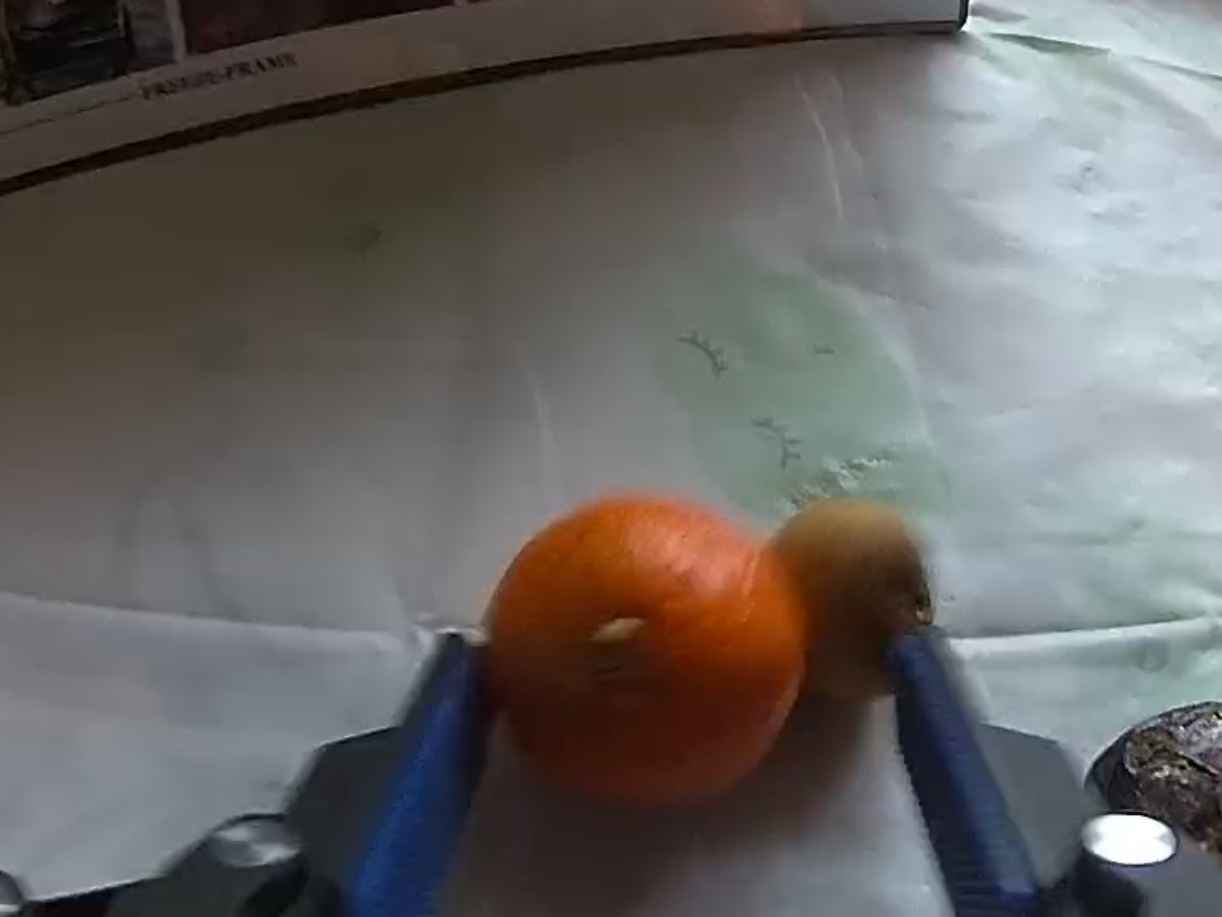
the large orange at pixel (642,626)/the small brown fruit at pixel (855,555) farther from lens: small brown fruit
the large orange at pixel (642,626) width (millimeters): 36
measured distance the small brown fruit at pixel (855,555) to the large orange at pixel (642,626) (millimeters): 34
